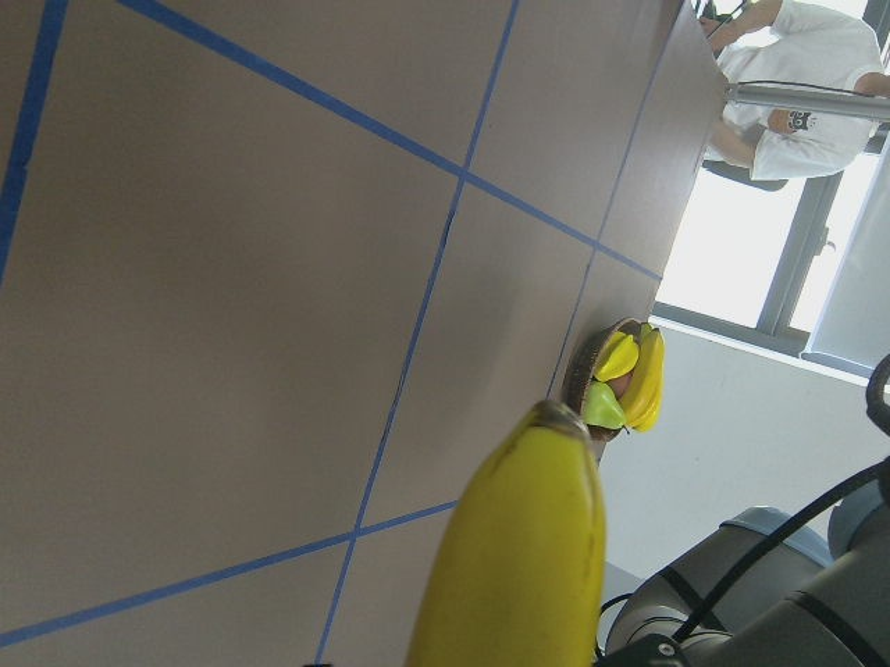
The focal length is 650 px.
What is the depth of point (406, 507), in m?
0.766
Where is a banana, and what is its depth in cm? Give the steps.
Pixel: (515, 587)
Edge pixels: (447, 529), (603, 555)
Size in the image = √((603 - 447)² + (555 - 529)²) = 158 px
Physical size ≈ 3.5 cm
Depth = focal length · physical size / size in the image = 650 · 3.5 / 158 = 14.4 cm
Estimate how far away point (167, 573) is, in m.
0.499
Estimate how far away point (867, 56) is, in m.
1.840
